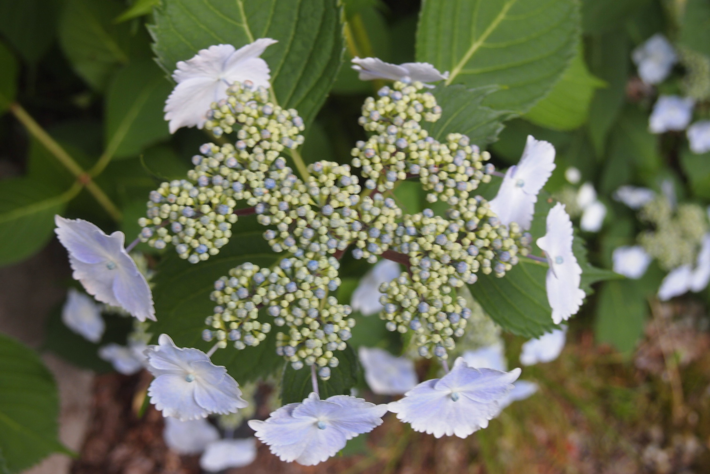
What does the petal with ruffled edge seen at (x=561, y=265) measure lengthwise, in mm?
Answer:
About 26mm
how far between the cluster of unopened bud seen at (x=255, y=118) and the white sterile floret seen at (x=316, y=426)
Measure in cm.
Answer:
About 7cm
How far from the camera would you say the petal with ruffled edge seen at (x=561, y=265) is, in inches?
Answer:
About 7in
